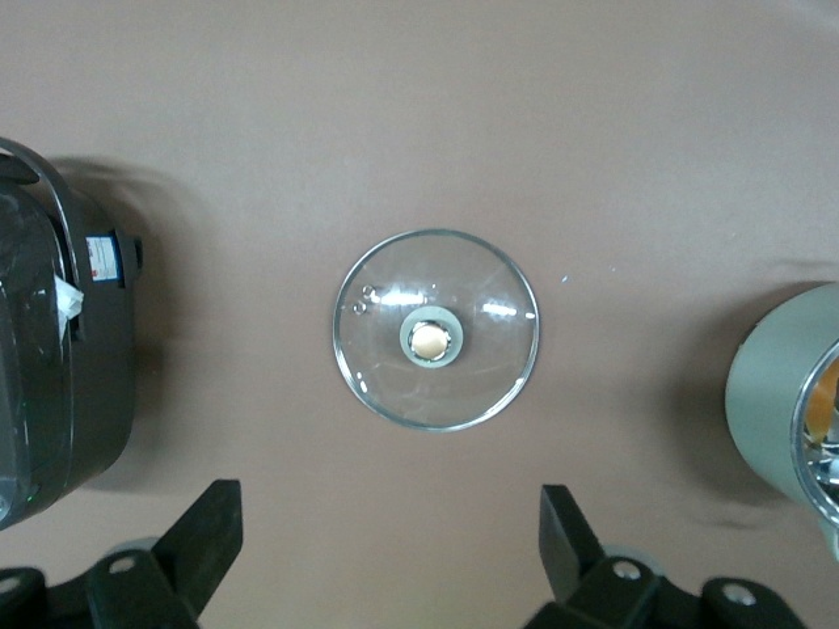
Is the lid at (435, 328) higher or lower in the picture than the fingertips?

Higher.

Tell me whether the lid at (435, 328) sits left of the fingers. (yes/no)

No.

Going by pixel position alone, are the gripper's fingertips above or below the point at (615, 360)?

Below.

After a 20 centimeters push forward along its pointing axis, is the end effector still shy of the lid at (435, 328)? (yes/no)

Yes.

